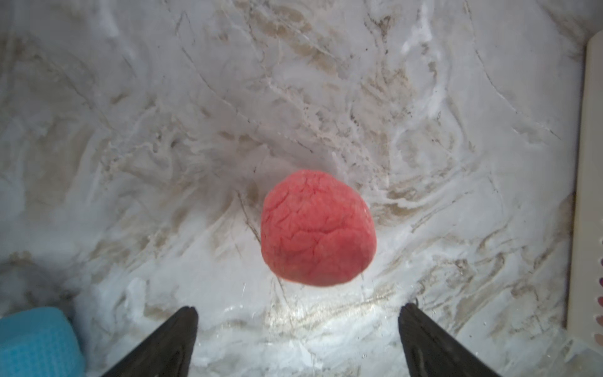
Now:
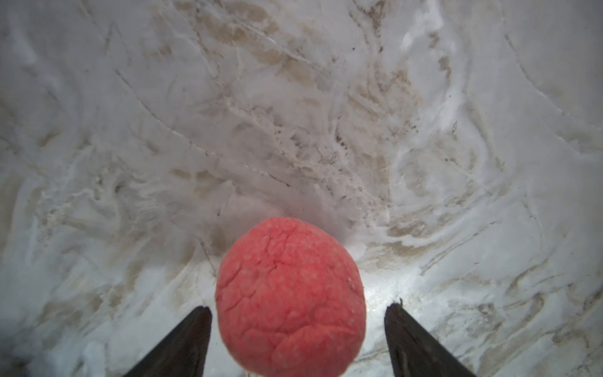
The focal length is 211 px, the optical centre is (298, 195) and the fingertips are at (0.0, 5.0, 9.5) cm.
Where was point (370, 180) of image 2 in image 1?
[375, 152]
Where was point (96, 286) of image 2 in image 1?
[145, 227]
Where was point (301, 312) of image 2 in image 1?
[336, 218]
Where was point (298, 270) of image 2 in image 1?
[332, 195]
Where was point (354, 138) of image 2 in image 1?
[364, 117]
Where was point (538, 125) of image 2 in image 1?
[499, 119]
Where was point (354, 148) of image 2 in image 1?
[364, 125]
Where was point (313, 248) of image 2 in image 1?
[339, 186]
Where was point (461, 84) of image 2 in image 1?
[444, 83]
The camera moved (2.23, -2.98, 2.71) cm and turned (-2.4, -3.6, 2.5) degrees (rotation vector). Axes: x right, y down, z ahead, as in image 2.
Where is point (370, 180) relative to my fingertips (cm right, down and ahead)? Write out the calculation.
In image 1: (375, 152)
Lens distortion: small
Without the rotation = (375, 152) rotated by (2.4, 3.6, -2.5) degrees = (389, 138)
Disparity in y = 138 - 180 = -42 px
Pixels from centre = 138 - 195 = -57 px
Depth = (focal length × move down - pixels from centre × move ahead) / disparity = (211 × (-2.98) - (-57) × 2.71) / (-42) = (-628.78 - (-154.47)) / (-42) = -474.31 / (-42) = 11.3 cm
Right of the camera = (x - centre x) × depth / focal length = (370 - 298) × 11.3 / 211 = 3.9 cm
Down from the camera = (y - centre y) × depth / focal length = (180 - 195) × 11.3 / 211 = -0.8 cm
From the fingertips = (right, down, depth) - fingertips = (3.9, -0.8, 11.3) - (0.0, 5.0, 9.5) = (3.9, -5.8, 1.8) cm
Between the fingers? no
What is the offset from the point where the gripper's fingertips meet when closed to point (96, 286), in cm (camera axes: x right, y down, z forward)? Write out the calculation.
In image 1: (145, 227)
Lens distortion: small
Without the rotation = (145, 227) rotated by (2.4, 3.6, -2.5) degrees = (166, 223)
Disparity in x = 166 - 96 = 70 px
Pixels from centre = 166 - 298 = -132 px
Depth = (focal length × move right - pixels from centre × move ahead) / disparity = (211 × 2.23 - (-132) × 2.71) / 70 = (470.53 - (-357.72)) / 70 = 828.25 / 70 = 11.8 cm
Right of the camera ≈ -11.3 cm
Down from the camera ≈ 4.7 cm
From the fingertips = (right, down, depth) - fingertips = (-11.3, 4.7, 11.8) - (0.0, 5.0, 9.5) = (-11.3, -0.3, 2.3) cm
Between the fingers? no
